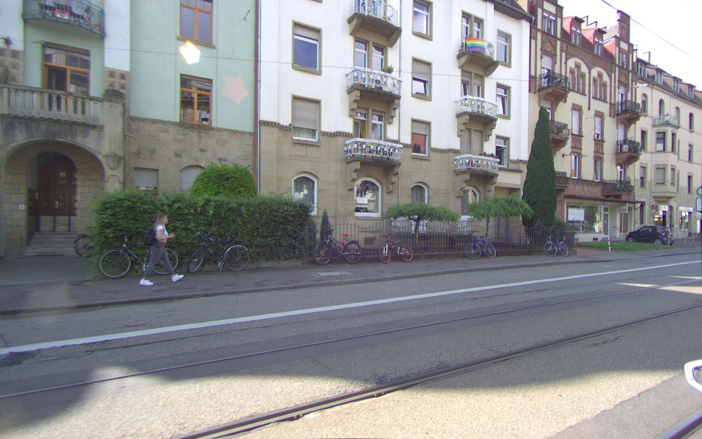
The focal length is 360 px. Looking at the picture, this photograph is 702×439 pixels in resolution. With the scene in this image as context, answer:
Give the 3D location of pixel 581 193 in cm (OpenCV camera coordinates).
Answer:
(1827, -223, 2885)

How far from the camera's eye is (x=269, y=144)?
1677 centimetres

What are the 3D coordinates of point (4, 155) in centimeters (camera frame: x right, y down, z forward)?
(-1161, -212, 1198)

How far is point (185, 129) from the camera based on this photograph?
15.1 m

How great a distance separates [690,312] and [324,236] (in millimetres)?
8830

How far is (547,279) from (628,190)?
33099 mm

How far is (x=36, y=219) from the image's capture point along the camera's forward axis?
13.7 meters

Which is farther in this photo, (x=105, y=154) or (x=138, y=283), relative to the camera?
(x=105, y=154)

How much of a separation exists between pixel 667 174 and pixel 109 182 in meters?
47.4

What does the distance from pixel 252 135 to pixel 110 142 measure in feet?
18.6

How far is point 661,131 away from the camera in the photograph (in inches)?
1421

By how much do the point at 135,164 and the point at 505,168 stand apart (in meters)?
22.3

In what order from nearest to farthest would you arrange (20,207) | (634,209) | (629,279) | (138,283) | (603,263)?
1. (138,283)
2. (629,279)
3. (20,207)
4. (603,263)
5. (634,209)

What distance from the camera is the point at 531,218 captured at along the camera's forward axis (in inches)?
738

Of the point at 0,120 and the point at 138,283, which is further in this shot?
the point at 0,120

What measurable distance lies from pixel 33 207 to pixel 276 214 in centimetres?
1023

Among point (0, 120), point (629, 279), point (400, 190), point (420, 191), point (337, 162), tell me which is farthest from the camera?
point (420, 191)

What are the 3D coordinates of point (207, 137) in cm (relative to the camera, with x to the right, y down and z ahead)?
(-635, -354, 1559)

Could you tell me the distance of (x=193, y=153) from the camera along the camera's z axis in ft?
50.3

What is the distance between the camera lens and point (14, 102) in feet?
39.7

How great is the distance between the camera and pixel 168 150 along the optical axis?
48.7 feet

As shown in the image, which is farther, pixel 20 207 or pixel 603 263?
pixel 603 263

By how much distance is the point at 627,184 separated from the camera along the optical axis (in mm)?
32852
